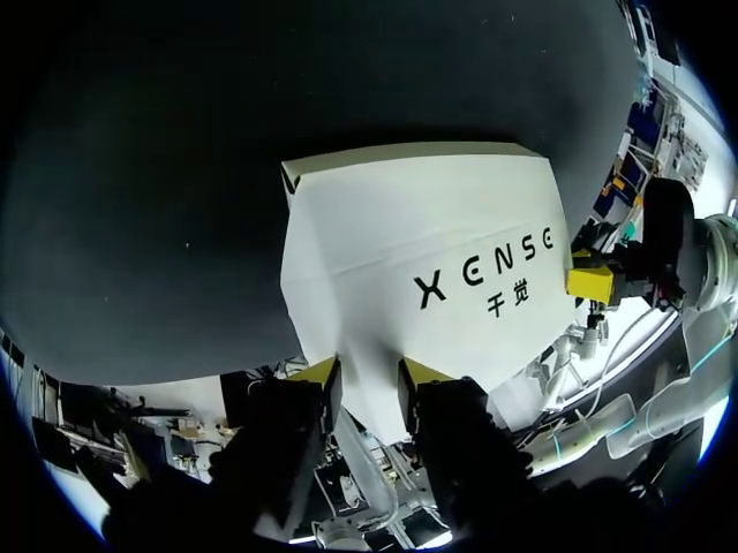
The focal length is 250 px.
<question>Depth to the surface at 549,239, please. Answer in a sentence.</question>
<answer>Relative to the camera, the surface at 549,239 sits at a depth of 140 mm.</answer>
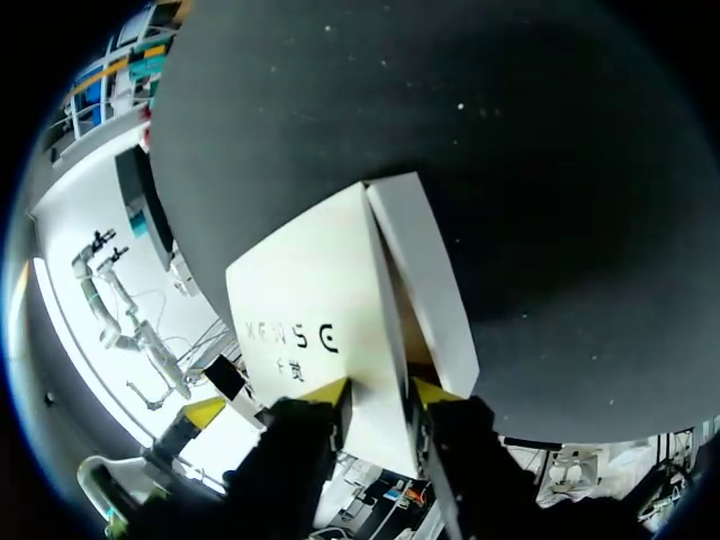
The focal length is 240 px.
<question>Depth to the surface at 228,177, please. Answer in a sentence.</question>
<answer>Relative to the camera, the surface at 228,177 sits at a depth of 186 mm.</answer>
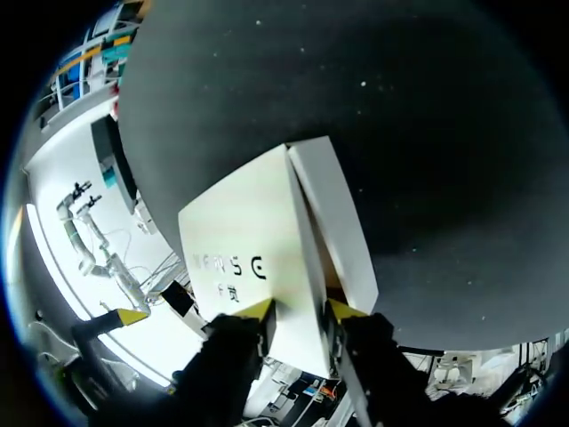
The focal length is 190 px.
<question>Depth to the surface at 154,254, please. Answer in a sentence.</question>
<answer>Relative to the camera, the surface at 154,254 sits at a depth of 2377 mm.</answer>
